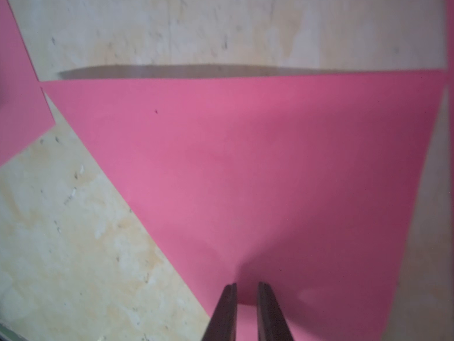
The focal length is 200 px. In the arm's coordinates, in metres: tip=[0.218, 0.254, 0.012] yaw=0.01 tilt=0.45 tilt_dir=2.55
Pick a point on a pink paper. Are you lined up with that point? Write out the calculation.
Pink paper: at (16, 107)
Spot straight below the gripper: (249, 287)
Offset right in the image ≈ -0.166 m
Offset up in the image ≈ 0.084 m
Image right, in the arm's axes = (cos(yaw), sin(yaw)) = (cos(0.01), sin(0.01)) = (1.000, 0.010)
Image up, in the arm's axes = (-sin(yaw), cos(yaw)) = (-0.010, 1.000)
Move = offset right * image right + offset up * image up = -0.166 * (1.000, 0.010) + 0.084 * (-0.010, 1.000) = (-0.167, 0.082) m
New position = tip + move = (0.218, 0.254) + (-0.167, 0.082) = (0.051, 0.336) m
Distance to move = sqrt((-0.167)^2 + 0.082^2) = 0.186 m
Lined up (within 0.02 m)? 0.186 >= 0.02, so no
